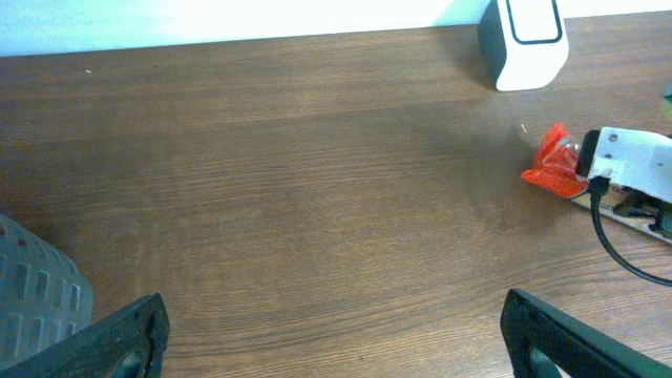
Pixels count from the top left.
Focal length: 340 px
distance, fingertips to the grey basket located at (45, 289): 28 cm
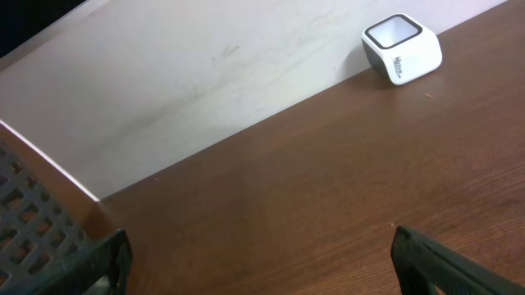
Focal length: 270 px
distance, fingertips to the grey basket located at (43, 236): 34 cm
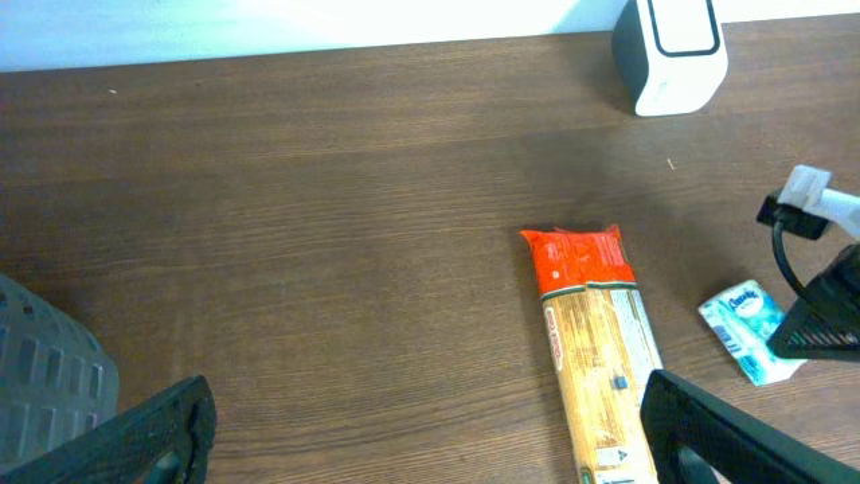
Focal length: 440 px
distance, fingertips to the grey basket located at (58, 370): 28 cm
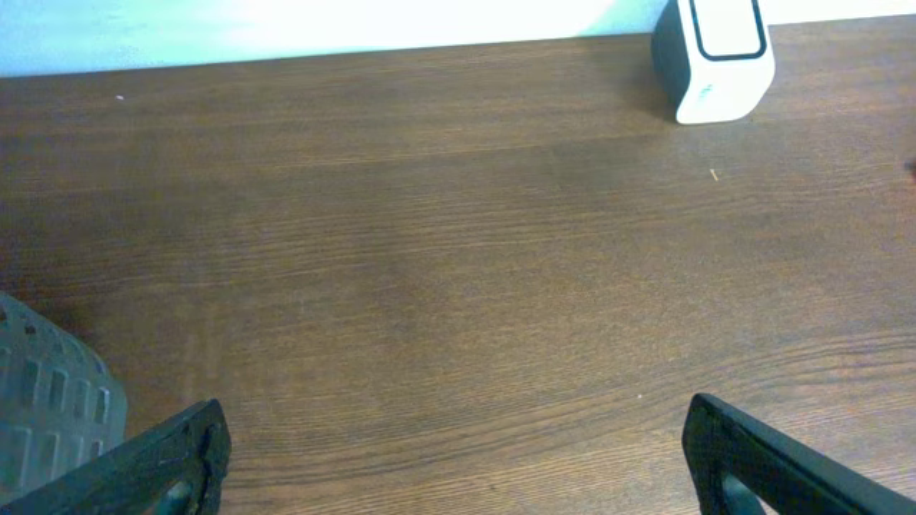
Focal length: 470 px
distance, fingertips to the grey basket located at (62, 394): 28 cm
